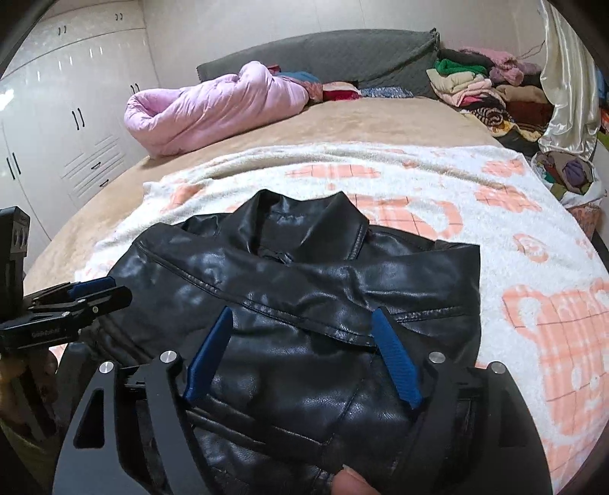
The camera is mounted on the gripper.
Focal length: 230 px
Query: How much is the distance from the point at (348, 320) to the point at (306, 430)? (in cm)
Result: ~8 cm
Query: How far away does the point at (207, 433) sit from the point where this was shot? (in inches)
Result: 5 in from the camera.
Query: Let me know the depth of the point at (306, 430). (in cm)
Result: I'd estimate 10 cm.
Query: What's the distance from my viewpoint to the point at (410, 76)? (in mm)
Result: I'd say 1235 mm.
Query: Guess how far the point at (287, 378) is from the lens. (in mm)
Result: Somewhere near 133 mm.
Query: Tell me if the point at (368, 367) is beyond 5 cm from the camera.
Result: Yes
